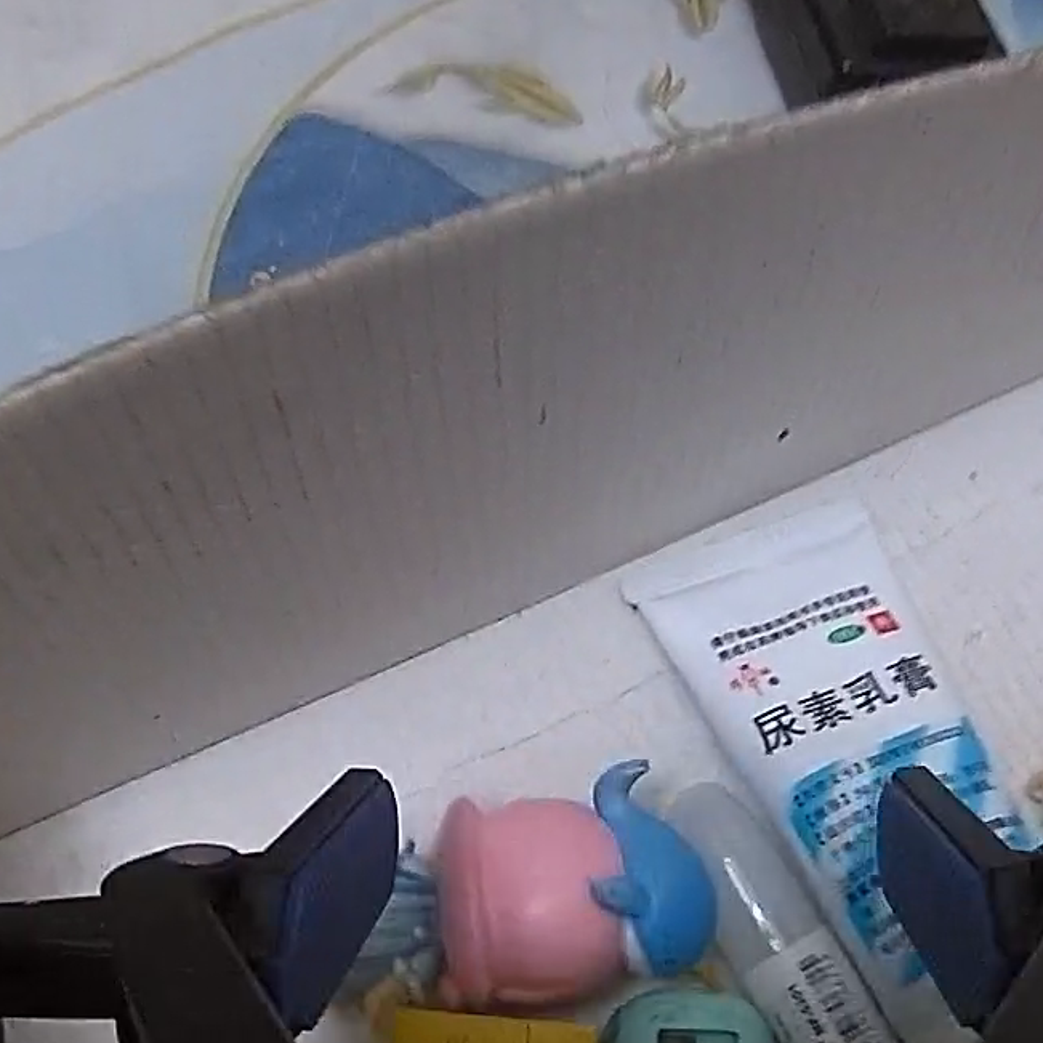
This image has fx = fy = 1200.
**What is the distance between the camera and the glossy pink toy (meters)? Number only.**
0.176

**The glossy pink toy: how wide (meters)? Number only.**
0.024

